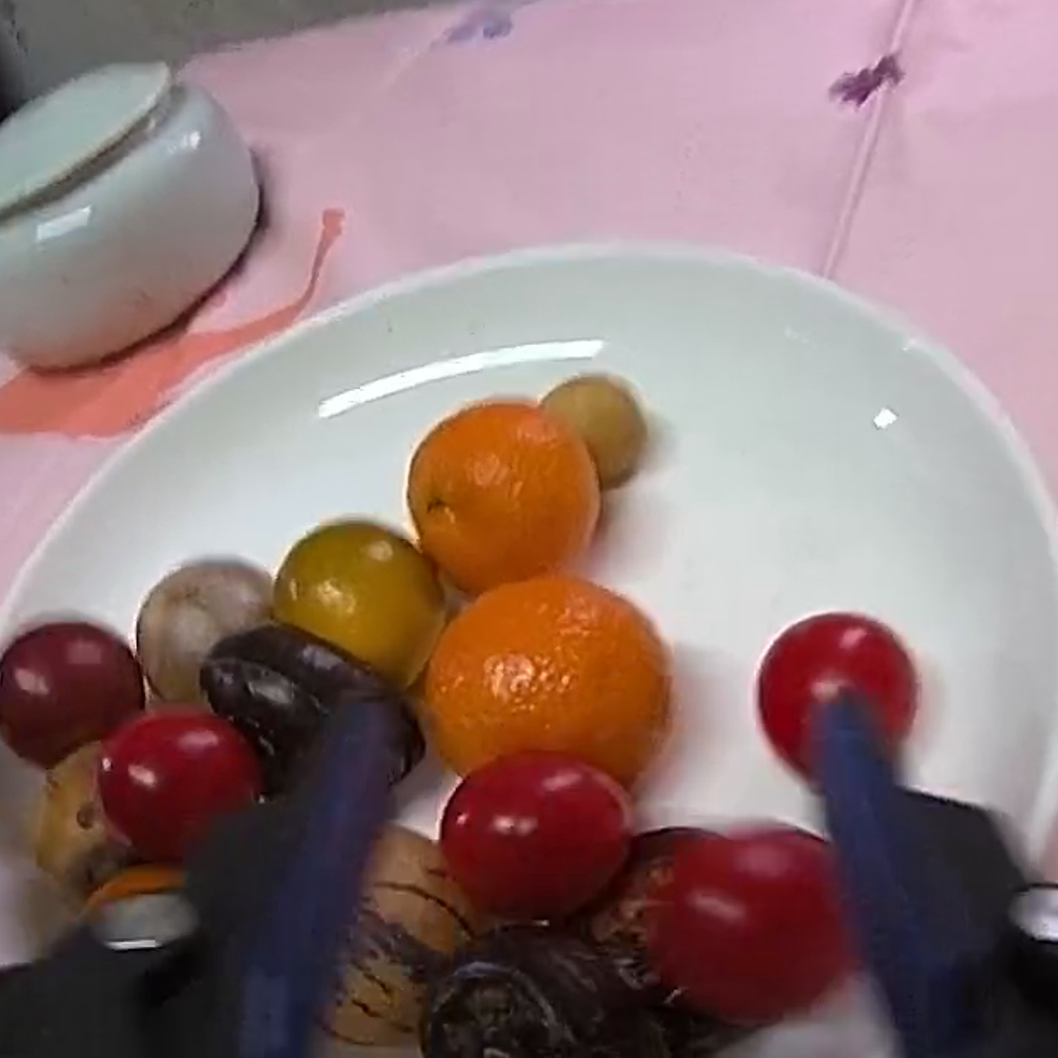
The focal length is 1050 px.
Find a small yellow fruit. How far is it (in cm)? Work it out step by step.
Location: (604, 412)
Edge pixels: (573, 379), (639, 466)
Apparent size = √((639 - 573)² + (466 - 379)²) = 109 px
Real size ≈ 2.7 cm
Distance = focal length · real size / apparent size = 1050 · 2.7 / 109 = 26.0 cm
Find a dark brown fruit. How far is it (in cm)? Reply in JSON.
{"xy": [538, 1043], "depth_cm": 13.3}
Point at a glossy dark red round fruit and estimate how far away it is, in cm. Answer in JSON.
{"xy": [529, 828], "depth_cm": 15.8}
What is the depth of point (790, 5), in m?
0.442
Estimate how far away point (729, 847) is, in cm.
14.5
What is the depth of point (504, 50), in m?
0.477
